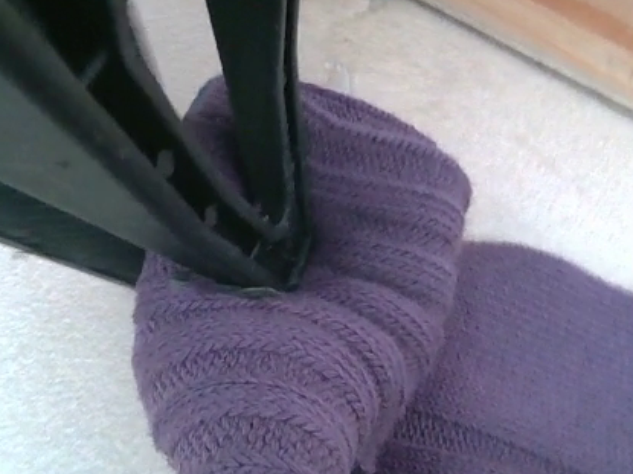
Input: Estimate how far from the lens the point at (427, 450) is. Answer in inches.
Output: 4.2
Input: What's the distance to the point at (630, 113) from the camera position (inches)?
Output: 6.6
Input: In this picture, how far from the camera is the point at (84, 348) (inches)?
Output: 4.7
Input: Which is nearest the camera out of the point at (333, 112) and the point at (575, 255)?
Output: point at (333, 112)
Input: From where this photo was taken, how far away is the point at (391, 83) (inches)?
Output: 6.5
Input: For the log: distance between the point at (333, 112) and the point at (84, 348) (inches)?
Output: 2.8
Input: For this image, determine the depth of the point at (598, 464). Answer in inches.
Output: 4.4
